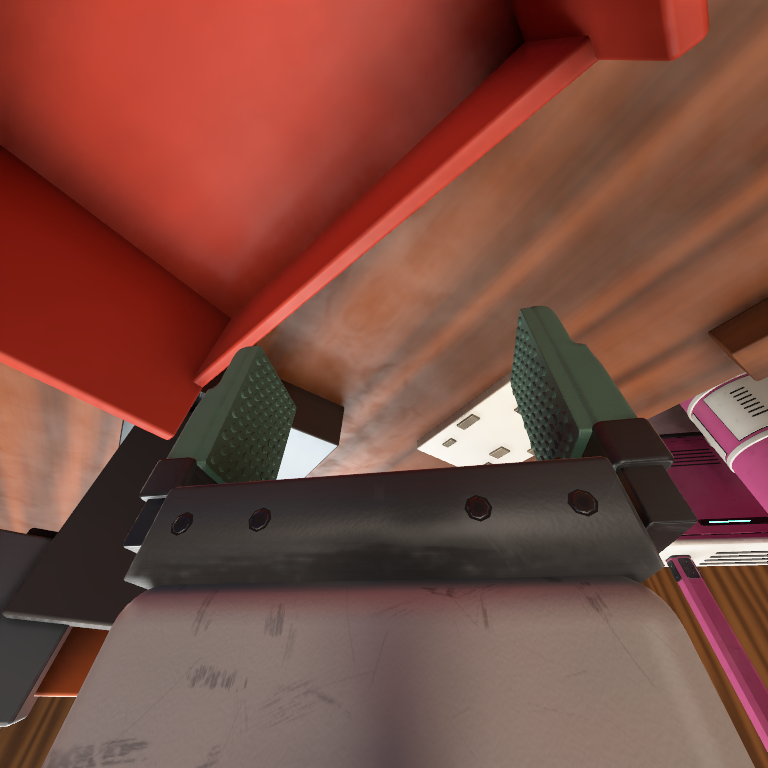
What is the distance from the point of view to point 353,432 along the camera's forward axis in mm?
382

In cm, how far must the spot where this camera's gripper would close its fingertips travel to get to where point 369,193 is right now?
11.5

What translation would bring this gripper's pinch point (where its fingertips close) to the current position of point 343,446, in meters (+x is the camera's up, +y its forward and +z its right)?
(-0.085, 0.273, -0.053)

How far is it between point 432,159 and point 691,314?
0.256 metres

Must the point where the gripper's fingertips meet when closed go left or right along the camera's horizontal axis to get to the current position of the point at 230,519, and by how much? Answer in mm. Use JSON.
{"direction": "left", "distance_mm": 35}

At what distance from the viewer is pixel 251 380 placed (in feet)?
0.379

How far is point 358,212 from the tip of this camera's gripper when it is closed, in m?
0.096

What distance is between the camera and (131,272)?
0.213 meters

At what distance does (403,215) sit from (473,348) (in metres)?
0.171

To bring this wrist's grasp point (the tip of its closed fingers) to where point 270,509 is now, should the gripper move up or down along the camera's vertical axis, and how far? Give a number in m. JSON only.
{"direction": "down", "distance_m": 0.034}

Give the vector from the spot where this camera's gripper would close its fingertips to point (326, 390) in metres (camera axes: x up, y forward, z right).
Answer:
(-0.014, 0.201, -0.062)

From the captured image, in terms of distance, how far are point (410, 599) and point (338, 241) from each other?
158mm

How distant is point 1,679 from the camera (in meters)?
0.162

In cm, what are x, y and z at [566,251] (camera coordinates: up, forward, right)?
(9.2, 22.5, 12.6)

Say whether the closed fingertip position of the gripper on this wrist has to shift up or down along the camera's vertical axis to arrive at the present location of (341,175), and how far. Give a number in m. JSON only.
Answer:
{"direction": "up", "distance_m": 0.114}

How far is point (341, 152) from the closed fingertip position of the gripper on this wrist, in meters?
0.135

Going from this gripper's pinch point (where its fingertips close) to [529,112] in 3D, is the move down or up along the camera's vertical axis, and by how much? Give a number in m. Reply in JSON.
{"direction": "up", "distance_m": 0.086}

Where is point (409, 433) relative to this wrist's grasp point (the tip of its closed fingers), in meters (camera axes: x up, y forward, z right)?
(-0.066, 0.249, 0.027)

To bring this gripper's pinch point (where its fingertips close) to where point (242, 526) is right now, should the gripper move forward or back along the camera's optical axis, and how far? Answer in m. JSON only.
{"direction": "back", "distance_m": 0.065}

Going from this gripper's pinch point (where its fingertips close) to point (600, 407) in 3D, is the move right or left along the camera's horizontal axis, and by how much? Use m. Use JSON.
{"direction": "right", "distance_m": 0.048}
